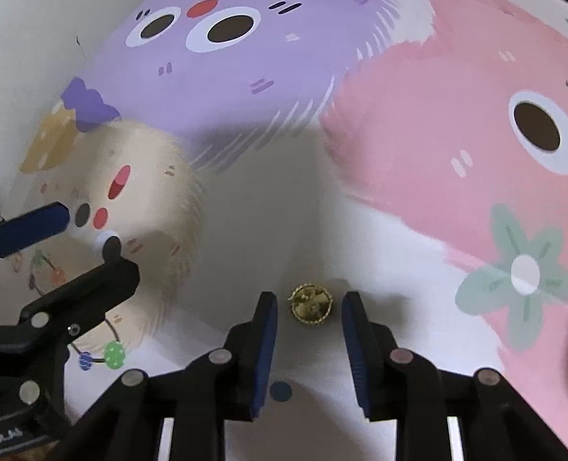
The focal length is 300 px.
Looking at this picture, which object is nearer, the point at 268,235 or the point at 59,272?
the point at 268,235

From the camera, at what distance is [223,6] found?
0.713 ft

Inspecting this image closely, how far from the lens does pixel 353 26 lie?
0.179m

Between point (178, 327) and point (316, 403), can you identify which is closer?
point (316, 403)

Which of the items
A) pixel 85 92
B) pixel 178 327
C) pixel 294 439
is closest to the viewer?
pixel 294 439

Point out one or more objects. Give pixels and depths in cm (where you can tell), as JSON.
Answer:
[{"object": "small gold ring", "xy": [310, 304]}, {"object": "cartoon-printed tablecloth", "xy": [259, 191], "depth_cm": 15.4}]

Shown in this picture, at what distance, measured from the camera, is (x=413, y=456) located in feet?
0.137

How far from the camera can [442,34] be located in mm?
164

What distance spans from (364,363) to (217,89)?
18.4 centimetres

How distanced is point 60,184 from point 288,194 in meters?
0.197

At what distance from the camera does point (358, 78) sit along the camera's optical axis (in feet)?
0.536

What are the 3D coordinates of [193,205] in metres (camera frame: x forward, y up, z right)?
(0.159, 0.014, -0.051)

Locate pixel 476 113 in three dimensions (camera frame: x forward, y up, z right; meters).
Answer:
(0.142, 0.072, 0.117)

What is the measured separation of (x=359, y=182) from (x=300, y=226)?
0.038 m

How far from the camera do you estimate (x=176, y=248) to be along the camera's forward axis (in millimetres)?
154

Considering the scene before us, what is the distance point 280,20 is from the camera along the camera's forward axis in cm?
19.4

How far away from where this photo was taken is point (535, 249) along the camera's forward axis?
116 millimetres
